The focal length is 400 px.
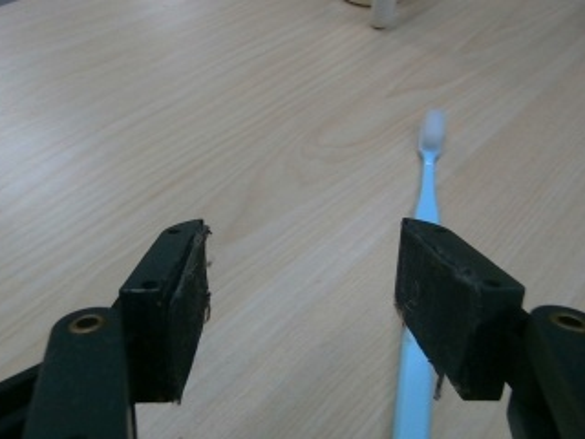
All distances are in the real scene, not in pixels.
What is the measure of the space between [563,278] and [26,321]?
9.83 inches

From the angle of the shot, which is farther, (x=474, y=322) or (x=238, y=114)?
(x=238, y=114)

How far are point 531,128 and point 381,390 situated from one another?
0.198 meters

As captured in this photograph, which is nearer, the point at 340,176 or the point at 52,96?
the point at 340,176

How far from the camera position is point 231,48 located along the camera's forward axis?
312mm

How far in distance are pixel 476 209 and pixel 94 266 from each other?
200 millimetres

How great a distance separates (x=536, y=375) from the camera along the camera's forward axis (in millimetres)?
64

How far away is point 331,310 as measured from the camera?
0.180 meters

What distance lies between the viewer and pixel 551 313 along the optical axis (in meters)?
0.069

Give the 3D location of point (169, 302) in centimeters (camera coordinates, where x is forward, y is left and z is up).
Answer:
(7.2, 2.3, -1.5)

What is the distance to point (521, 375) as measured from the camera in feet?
0.226

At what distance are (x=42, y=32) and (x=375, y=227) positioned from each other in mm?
328

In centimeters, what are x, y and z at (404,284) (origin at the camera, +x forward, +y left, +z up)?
(9.8, -2.7, -1.6)

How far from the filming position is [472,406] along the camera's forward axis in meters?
0.156

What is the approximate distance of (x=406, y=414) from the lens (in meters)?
0.149

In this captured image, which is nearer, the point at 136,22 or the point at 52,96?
the point at 52,96

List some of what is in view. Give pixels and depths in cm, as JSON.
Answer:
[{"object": "toothbrush", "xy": [426, 196], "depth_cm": 21.7}]

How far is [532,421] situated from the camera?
0.064 m
